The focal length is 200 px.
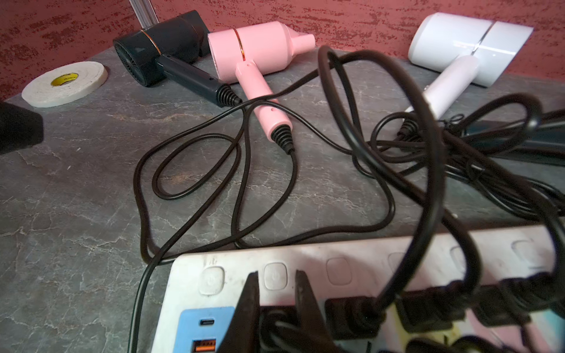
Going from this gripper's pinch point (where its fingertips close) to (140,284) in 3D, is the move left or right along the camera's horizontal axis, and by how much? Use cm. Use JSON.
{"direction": "left", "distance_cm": 9.8}

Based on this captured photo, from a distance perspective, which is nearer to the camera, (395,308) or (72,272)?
(395,308)

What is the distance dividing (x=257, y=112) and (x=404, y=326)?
0.720 feet

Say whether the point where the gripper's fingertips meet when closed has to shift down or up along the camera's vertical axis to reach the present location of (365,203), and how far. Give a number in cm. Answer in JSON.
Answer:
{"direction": "up", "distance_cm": 2.3}

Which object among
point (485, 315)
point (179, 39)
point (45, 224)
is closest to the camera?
point (485, 315)

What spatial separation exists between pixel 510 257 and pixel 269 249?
0.158 m

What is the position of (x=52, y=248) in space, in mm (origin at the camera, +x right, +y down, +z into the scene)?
(-206, 64, 179)

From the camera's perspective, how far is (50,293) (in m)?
0.158

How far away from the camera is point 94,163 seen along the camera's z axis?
0.781 feet

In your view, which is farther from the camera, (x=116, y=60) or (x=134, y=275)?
(x=116, y=60)

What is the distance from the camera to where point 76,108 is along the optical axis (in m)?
0.307

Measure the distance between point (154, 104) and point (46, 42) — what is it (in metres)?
0.333

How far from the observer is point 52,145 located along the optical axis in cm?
26.1

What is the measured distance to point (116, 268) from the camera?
0.167 meters

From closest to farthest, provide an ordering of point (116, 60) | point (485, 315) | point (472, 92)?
point (485, 315) → point (472, 92) → point (116, 60)

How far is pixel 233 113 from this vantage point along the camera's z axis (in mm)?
281

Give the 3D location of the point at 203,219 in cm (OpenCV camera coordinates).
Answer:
(-7.2, 4.1, 18.9)

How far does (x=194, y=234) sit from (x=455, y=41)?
394 mm

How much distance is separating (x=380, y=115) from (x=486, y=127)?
0.103 m

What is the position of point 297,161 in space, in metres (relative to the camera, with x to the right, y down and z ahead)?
(0.020, -0.011, 0.215)

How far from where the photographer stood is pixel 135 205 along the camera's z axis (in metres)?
0.201

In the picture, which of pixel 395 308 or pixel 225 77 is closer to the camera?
pixel 395 308

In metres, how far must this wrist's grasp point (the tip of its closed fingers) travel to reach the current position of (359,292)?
0.059

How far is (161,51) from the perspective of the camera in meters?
0.310

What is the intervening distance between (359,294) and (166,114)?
12.18 inches

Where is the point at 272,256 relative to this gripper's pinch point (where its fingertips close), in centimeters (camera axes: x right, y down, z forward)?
(-0.5, 0.3, 4.2)

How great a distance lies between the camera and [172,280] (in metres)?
0.131
